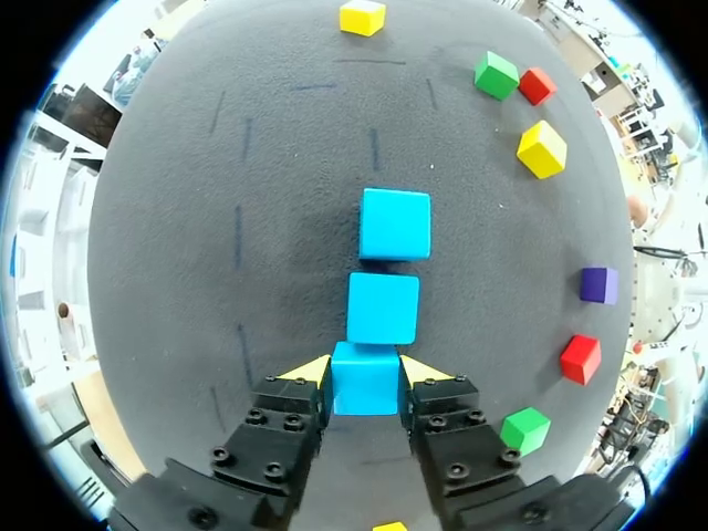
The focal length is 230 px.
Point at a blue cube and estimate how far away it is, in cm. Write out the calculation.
Location: (396, 221)
Opposite edges: (361, 223), (431, 226)
Apparent size = sqrt((431 - 361)^2 + (226 - 223)^2) = 70 px
Physical size ≈ 3.1 cm
Distance from the camera = focal length * physical size / apparent size = 230 * 3.1 / 70 = 10.2 cm
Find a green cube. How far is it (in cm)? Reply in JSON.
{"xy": [524, 430], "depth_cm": 11.0}
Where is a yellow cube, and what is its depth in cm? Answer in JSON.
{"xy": [542, 152], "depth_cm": 11.4}
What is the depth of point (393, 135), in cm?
13.0
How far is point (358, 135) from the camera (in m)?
0.128
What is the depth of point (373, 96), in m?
0.129
